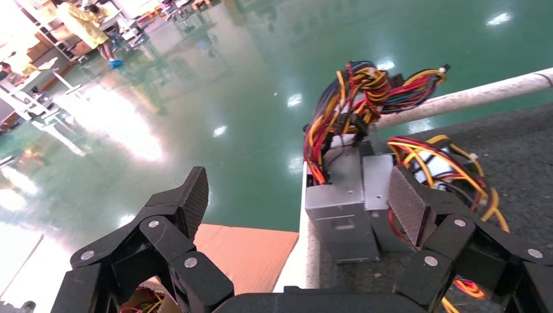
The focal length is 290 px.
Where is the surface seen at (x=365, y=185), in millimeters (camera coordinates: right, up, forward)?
(96, -29, 314)

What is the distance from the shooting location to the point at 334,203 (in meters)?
0.313

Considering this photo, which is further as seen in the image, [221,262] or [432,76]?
[221,262]

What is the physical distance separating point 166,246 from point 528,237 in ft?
1.354

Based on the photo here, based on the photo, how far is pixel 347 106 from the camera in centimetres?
28.4

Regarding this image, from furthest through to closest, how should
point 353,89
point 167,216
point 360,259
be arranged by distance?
point 360,259, point 353,89, point 167,216

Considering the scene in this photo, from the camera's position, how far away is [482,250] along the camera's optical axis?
94mm

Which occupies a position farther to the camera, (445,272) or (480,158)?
(480,158)

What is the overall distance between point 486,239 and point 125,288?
12.4cm

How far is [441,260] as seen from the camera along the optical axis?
0.263 feet

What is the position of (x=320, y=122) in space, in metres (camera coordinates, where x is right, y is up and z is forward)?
(0.042, 0.038, 0.286)

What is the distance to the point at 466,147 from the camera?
0.442 m

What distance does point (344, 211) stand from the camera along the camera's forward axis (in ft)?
1.042

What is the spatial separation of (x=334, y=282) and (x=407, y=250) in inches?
4.27

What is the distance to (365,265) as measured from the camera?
15.54 inches

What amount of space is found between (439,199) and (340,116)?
0.182 meters

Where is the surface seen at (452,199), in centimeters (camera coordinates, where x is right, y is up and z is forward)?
(7.1, -1.6, 11.5)

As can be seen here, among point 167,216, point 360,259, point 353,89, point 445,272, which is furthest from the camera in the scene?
point 360,259

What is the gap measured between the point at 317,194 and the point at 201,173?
0.206 m

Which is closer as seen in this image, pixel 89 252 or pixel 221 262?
pixel 89 252

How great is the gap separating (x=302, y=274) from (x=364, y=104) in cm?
21.9

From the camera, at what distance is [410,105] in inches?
13.16

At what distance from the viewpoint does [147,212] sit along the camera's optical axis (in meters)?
0.109
